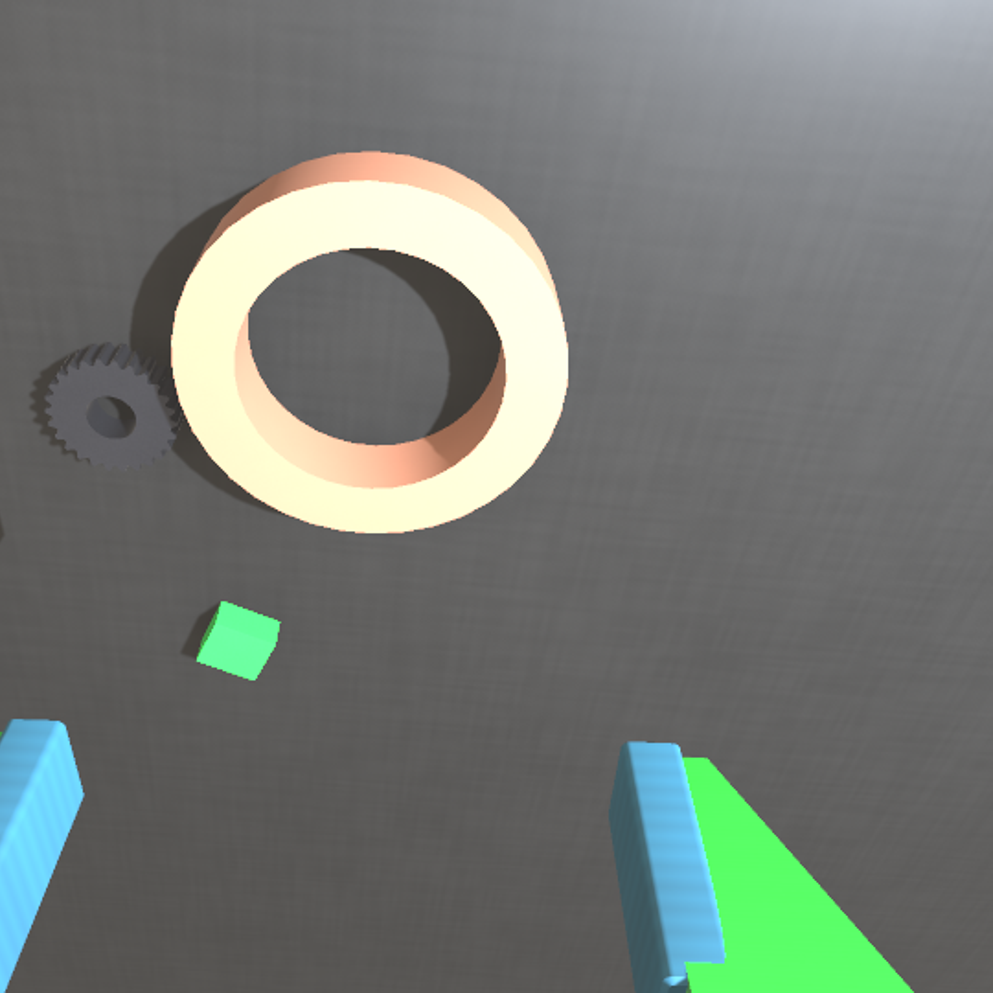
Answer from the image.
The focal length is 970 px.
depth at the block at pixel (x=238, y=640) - 0.347 meters
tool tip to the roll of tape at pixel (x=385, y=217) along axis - 0.167 meters
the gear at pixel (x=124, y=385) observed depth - 0.286 meters
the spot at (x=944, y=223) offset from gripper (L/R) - 0.147 meters right
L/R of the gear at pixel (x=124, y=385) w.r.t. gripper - left
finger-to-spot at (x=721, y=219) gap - 0.212 meters
